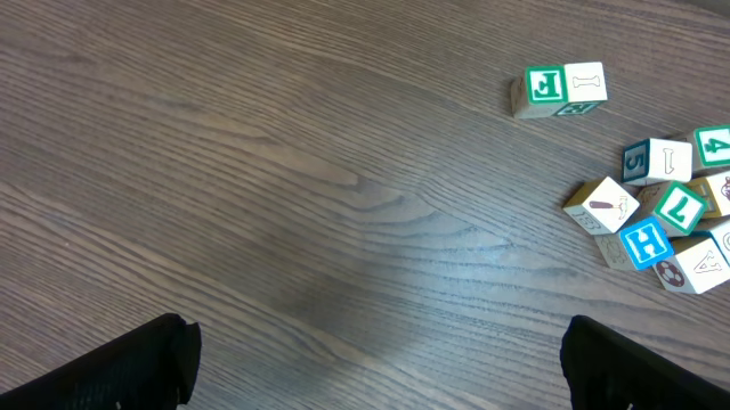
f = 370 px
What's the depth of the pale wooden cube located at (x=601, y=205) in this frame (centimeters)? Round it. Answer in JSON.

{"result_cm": 26}

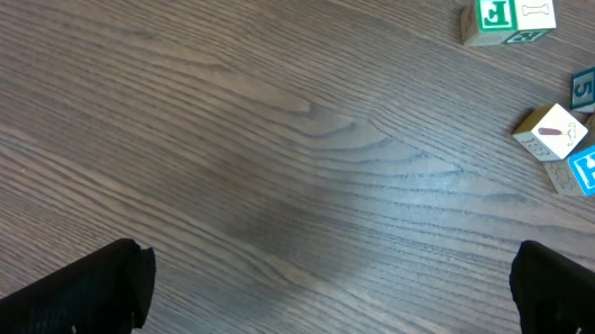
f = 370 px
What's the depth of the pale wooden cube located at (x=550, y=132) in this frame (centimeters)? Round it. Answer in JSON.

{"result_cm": 26}

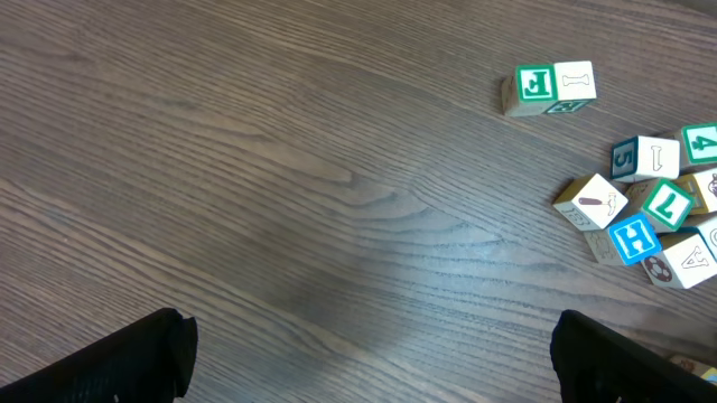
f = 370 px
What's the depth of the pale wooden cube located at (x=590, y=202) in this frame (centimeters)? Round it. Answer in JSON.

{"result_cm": 26}

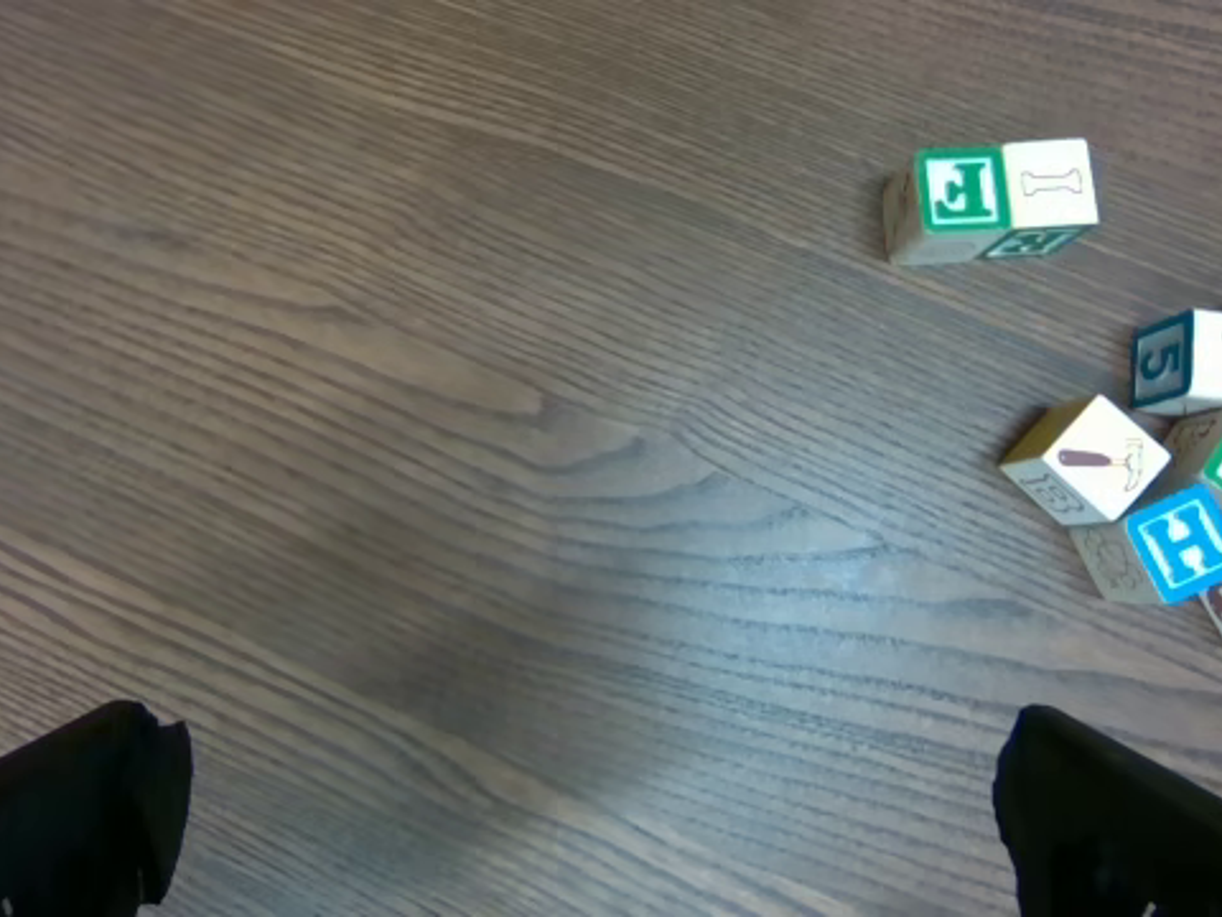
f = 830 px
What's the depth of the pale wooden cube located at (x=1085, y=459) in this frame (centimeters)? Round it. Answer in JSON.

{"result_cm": 26}

